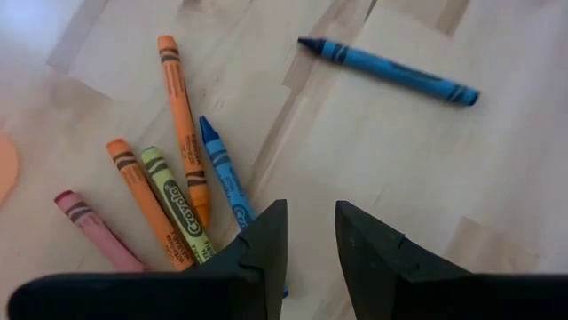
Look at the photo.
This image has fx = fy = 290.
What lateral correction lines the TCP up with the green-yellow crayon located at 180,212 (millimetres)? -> 58 millimetres left
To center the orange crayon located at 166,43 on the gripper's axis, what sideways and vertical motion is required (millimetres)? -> 67 millimetres left, 62 millimetres up
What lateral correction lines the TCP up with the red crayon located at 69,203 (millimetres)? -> 109 millimetres left
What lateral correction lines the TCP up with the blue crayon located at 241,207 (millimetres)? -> 30 millimetres left
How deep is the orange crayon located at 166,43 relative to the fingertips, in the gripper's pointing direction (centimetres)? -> 5.0 centimetres
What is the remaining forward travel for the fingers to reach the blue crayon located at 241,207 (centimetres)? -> 1.9 centimetres
